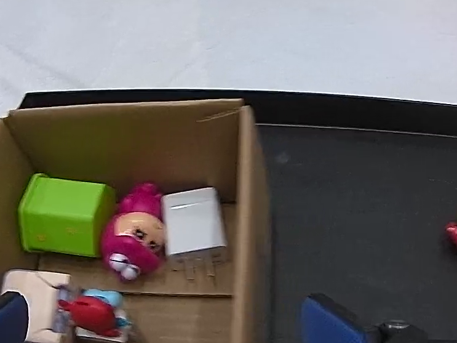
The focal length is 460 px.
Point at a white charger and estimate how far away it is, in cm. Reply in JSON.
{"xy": [195, 221], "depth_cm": 26.4}
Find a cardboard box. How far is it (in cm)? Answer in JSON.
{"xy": [248, 248], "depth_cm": 18.2}
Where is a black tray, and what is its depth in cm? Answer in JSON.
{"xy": [384, 175], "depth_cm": 28.8}
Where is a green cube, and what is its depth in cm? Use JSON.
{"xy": [63, 215], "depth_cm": 25.2}
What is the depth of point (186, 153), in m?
0.25
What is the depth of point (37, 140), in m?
0.26
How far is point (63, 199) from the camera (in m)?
0.26
